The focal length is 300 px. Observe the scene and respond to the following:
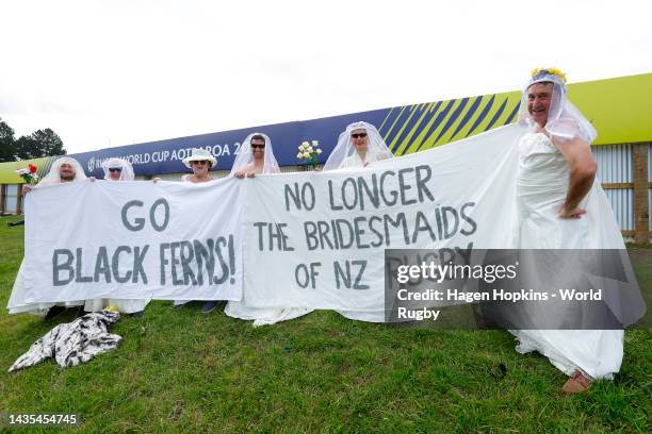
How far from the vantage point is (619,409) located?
5.35ft

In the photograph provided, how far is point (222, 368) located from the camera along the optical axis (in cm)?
234

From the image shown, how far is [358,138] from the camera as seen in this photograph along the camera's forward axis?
145 inches

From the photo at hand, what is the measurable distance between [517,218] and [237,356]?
8.24 ft

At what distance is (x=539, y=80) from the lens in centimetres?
207

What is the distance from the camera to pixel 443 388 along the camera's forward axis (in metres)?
1.96

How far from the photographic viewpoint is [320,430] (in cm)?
173

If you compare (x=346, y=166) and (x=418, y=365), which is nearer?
(x=418, y=365)

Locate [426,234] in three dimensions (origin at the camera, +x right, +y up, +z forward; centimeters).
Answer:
(96, -17, 289)

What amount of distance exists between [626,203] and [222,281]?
7711mm

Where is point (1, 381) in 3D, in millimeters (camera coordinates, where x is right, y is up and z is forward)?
(-2583, -1311, 2412)

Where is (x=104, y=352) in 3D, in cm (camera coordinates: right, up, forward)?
(-196, -120, 268)

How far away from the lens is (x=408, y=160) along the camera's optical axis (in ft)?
9.87

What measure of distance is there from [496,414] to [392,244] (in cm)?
156

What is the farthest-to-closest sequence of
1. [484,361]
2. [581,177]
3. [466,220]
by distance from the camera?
[466,220] > [484,361] > [581,177]

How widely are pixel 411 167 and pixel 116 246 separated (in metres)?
3.36

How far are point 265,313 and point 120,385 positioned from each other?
132cm

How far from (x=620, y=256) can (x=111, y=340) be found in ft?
13.8

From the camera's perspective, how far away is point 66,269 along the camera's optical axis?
3396mm

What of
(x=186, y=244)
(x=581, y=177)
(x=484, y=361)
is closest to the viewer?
(x=581, y=177)

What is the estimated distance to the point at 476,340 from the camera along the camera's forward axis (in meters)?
2.45

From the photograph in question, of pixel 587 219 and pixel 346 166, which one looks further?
pixel 346 166

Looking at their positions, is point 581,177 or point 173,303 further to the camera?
point 173,303
